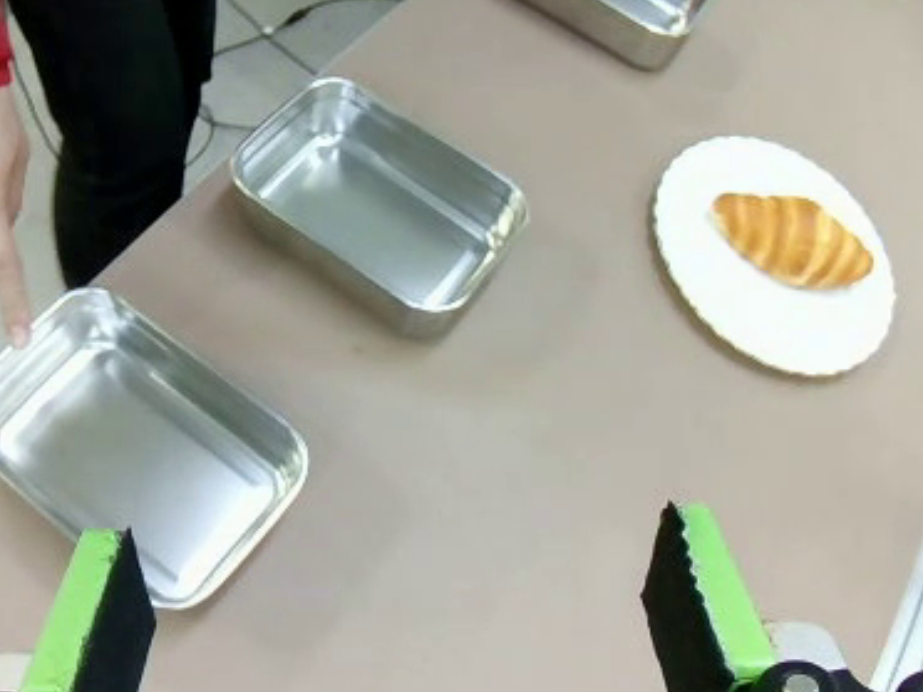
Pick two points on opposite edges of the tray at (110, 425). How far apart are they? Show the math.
Physical size ≈ 12.8 cm
Edge pixels: (63, 527), (198, 358)
Size in the image = √((198 - 63)² + (527 - 358)²) = 216 px
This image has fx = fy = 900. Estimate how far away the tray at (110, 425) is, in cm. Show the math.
Distance = focal length · physical size / size in the image = 900 · 12.8 / 216 = 53.3 cm
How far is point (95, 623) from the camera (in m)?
0.119
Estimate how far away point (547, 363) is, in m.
0.604
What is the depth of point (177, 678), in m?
0.478
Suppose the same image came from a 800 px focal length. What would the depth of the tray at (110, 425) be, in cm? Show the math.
Distance = focal length · physical size / size in the image = 800 · 12.8 / 216 = 47.4 cm
